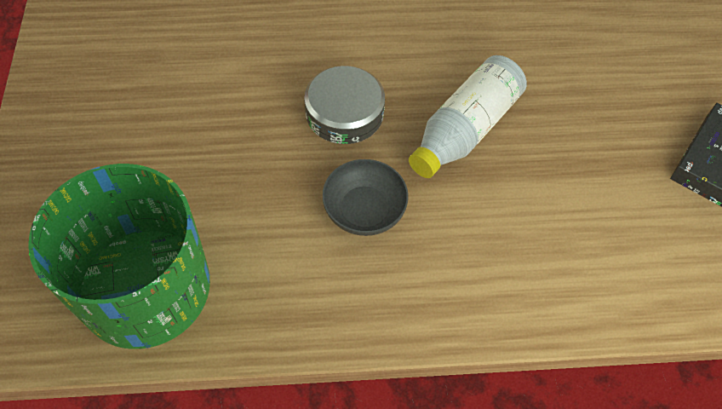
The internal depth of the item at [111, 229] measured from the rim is 4.2 inches.
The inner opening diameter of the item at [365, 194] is 3.2 inches.
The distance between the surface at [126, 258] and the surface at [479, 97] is 15.0 inches.
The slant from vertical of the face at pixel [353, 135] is 0 deg.
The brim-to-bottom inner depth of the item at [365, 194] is 0.9 inches.
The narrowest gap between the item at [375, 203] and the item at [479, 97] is 0.7 inches.
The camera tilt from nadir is 31 deg.
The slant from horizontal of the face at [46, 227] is 89 deg.
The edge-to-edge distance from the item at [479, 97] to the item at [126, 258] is 8.7 inches.
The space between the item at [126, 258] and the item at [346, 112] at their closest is 6.8 inches.
